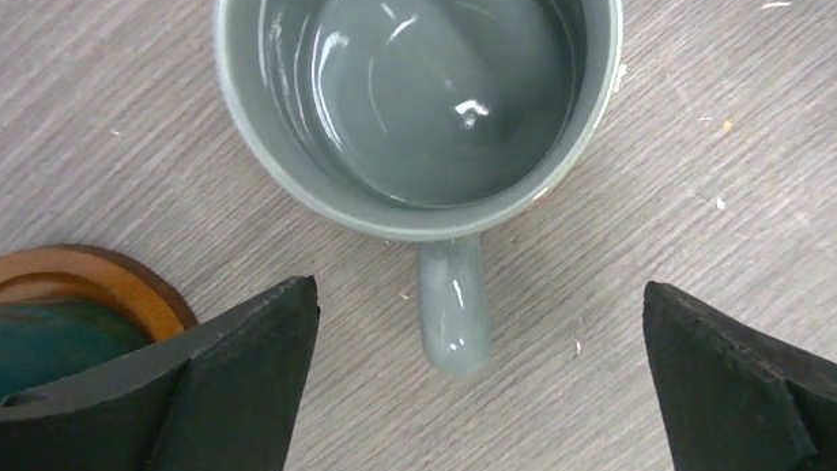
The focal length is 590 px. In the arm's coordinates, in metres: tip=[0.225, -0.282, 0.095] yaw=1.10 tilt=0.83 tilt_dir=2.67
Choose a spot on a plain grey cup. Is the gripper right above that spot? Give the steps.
Plain grey cup: pixel (418, 7)
Going straight down, the gripper lands at: (478, 293)
Gap right in the picture ~ -0.015 m
Gap up in the picture ~ 0.073 m
Picture right, in the arm's axes = (cos(yaw), sin(yaw)) = (cos(1.10), sin(1.10)) = (0.454, 0.891)
Picture up, in the arm's axes = (-sin(yaw), cos(yaw)) = (-0.891, 0.454)
Move = gap right * picture right + gap up * picture up = -0.015 * (0.454, 0.891) + 0.073 * (-0.891, 0.454) = (-0.072, 0.020) m
New position = tip + move = (0.225, -0.282) + (-0.072, 0.020) = (0.153, -0.262) m
Length of the move = sqrt((-0.072)**2 + 0.020**2) = 0.075 m
Lined up (within 0.02 m)? 0.075 >= 0.02, so no
